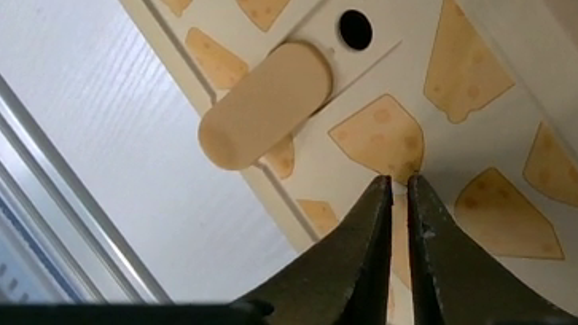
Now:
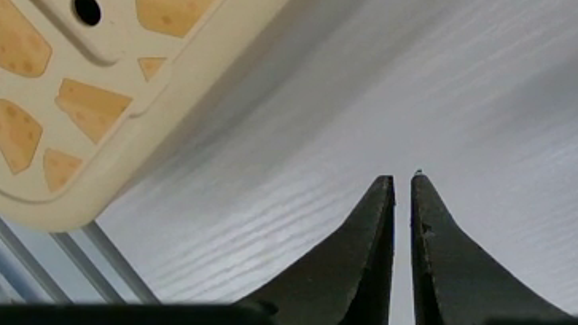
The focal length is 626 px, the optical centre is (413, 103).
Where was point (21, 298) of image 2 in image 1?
out of view
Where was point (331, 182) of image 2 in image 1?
hidden
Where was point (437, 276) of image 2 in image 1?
on the gripper
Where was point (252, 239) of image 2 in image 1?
hidden
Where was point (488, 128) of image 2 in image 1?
hidden
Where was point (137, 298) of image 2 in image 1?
out of view
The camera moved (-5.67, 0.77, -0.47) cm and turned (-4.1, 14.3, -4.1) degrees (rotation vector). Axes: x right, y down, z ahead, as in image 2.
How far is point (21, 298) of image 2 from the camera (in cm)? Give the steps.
Same point in image 1: out of view, so can't triangulate
Depth ≈ 30.5 cm
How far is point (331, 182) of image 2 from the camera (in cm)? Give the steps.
Same point in image 1: hidden, so can't triangulate
Depth ≈ 23.3 cm
